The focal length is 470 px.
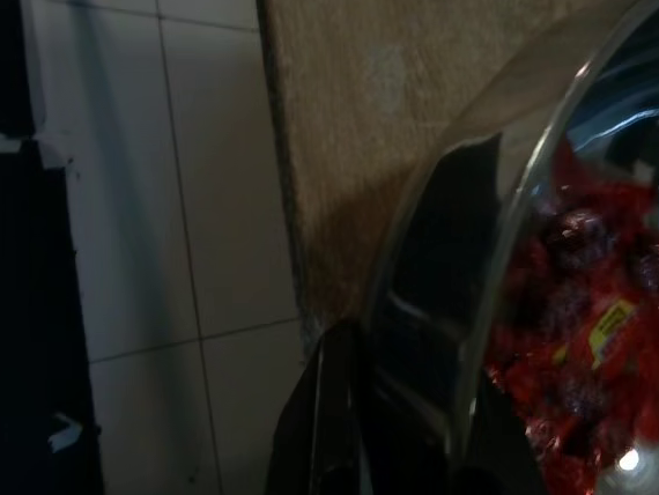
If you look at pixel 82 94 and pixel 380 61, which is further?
pixel 82 94

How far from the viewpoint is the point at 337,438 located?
0.226 ft

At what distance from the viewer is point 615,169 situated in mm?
157

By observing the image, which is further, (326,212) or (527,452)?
(326,212)

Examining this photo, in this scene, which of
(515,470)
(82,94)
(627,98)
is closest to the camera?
(515,470)

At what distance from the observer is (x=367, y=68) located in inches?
6.80

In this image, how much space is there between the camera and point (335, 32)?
0.547ft

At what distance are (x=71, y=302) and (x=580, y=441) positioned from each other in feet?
2.510

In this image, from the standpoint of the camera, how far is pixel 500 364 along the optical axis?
0.163m

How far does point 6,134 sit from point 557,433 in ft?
2.582

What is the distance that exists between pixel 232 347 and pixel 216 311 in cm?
7.2

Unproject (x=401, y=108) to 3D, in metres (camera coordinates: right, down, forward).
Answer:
(0.028, -0.054, 0.179)

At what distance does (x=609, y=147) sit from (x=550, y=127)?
10.8 cm

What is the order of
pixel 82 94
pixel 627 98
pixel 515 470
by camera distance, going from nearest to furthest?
pixel 515 470, pixel 627 98, pixel 82 94

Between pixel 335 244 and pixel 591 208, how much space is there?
93mm

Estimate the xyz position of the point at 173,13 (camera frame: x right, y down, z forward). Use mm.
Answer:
(-265, -400, 802)

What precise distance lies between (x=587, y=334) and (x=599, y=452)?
0.040m

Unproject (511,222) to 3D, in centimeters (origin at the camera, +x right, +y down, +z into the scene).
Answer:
(2.6, -0.4, 6.5)

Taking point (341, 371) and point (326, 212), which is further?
point (326, 212)

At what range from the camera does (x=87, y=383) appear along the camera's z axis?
0.768m

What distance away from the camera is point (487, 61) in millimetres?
206

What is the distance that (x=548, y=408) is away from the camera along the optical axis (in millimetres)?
154

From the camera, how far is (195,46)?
817 mm
